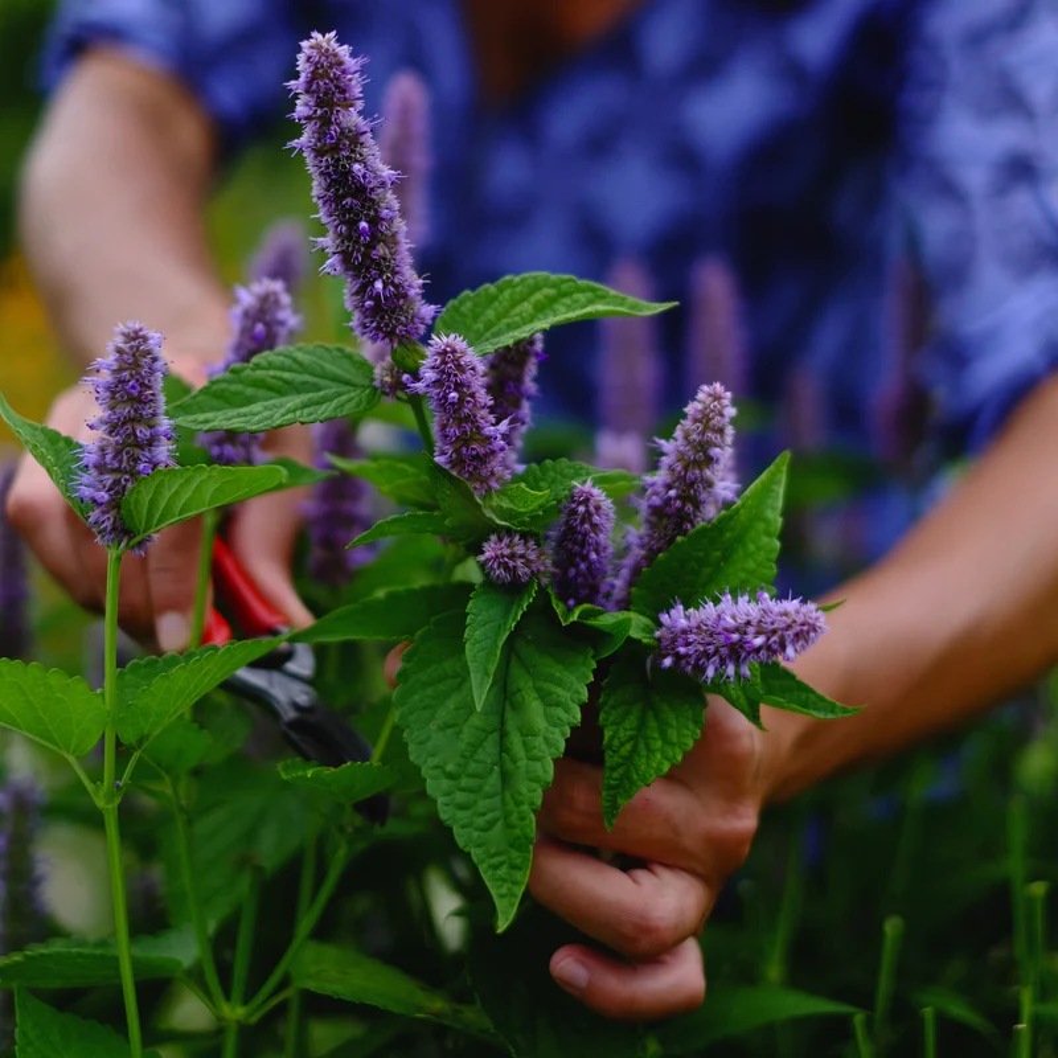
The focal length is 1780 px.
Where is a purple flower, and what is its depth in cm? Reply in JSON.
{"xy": [356, 197], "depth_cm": 50.2}
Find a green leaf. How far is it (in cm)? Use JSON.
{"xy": [492, 738], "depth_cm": 51.3}
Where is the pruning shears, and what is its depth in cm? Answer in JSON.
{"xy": [282, 675], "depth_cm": 59.9}
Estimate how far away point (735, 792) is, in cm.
57.1
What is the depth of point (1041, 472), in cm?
77.5
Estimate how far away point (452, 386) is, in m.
0.502
